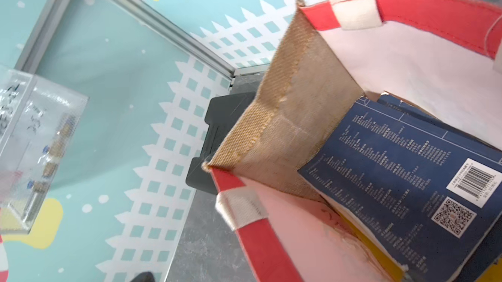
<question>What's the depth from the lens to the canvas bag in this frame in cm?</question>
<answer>Approximately 20.2 centimeters</answer>
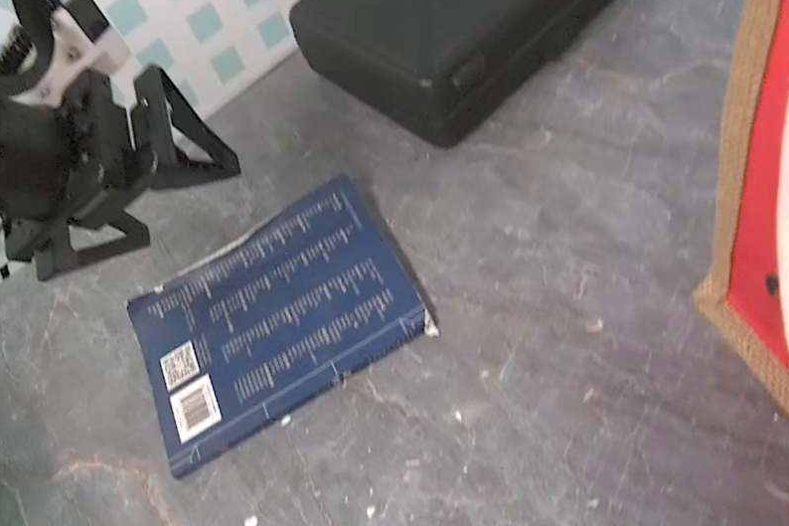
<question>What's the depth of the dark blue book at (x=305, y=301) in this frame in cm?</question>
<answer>Approximately 44.8 centimeters</answer>
